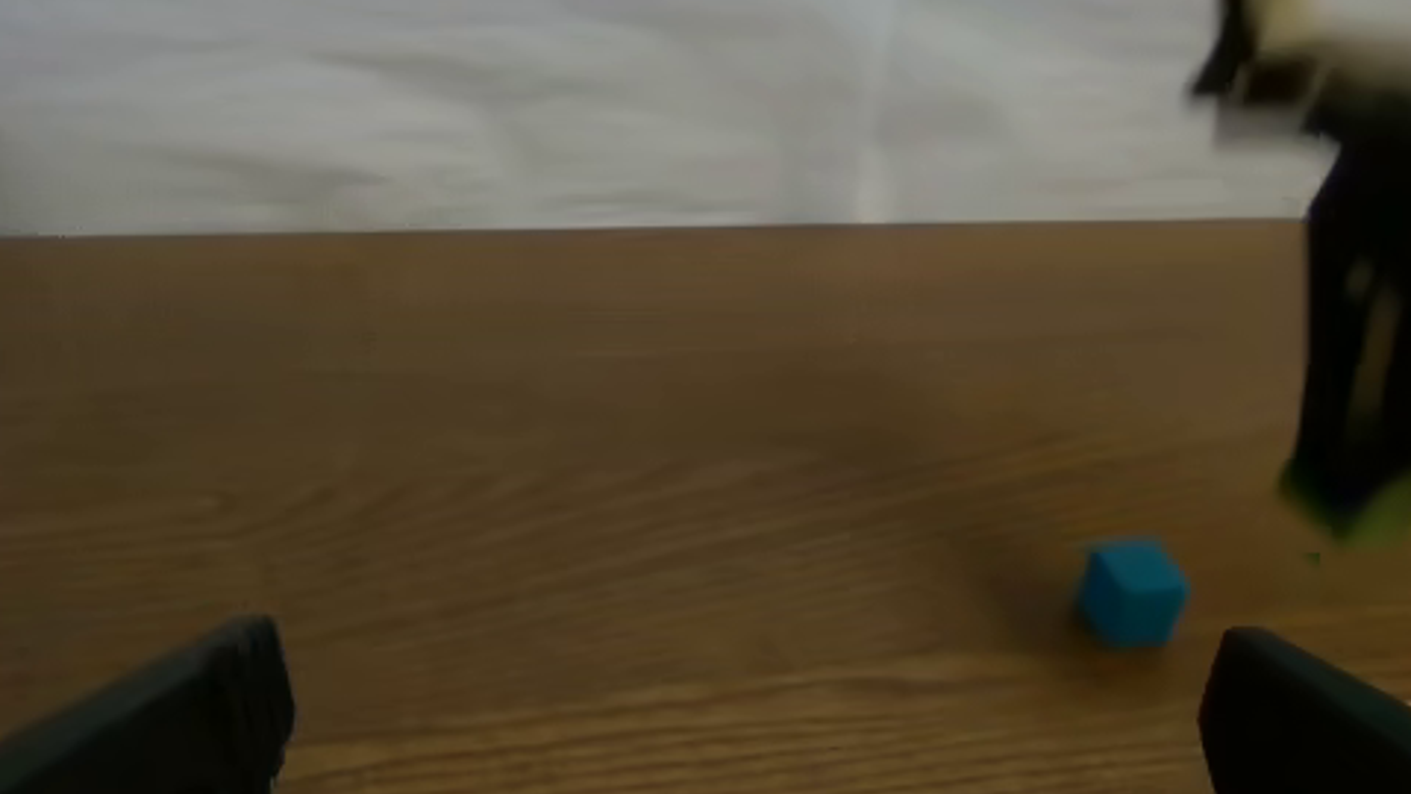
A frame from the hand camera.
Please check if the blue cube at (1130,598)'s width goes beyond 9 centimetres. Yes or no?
no
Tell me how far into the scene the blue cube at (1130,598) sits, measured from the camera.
Somewhere near 338 millimetres.
